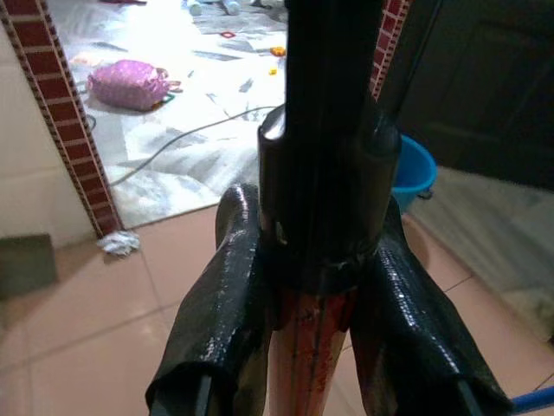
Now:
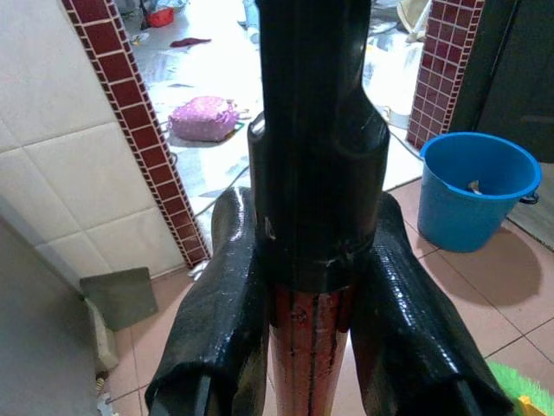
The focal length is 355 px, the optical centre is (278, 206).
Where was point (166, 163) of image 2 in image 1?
[78, 121]
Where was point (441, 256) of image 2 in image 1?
hidden
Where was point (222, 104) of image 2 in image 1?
[151, 72]
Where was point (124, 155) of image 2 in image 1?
[25, 104]
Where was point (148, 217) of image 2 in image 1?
[53, 179]
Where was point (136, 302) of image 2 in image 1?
[33, 271]
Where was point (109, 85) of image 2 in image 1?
[10, 22]
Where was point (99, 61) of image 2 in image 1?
out of view
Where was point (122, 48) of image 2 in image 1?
out of view
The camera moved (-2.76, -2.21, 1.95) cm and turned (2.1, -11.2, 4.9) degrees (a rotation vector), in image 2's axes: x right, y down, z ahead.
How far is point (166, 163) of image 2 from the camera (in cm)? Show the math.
In image 1: (78, 121)
Lens distortion: small
With the camera's turn undone = (78, 121) rotated by (-2.1, 11.2, -4.9) degrees = (157, 154)
Parallax in x = 157 - 166 = -9 px, too small to triangulate
Depth ~ 81.0 cm
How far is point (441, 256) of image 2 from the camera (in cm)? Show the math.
In image 1: hidden, so can't triangulate
Depth ~ 98.9 cm
